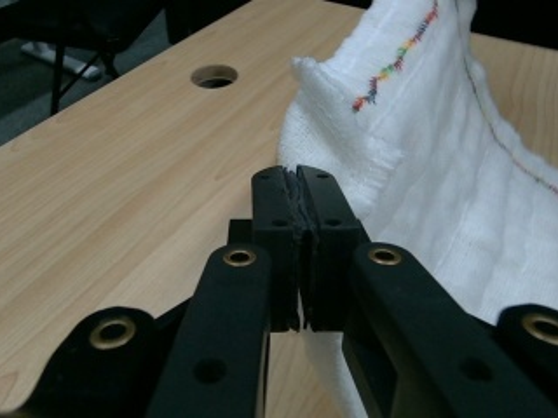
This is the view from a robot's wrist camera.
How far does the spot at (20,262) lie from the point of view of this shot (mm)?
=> 237
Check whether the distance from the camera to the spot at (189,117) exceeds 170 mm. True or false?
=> true
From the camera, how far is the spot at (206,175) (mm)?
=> 295
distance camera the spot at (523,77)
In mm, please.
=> 408
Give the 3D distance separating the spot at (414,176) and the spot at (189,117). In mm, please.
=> 224
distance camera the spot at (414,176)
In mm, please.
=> 199
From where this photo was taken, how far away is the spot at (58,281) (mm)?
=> 229
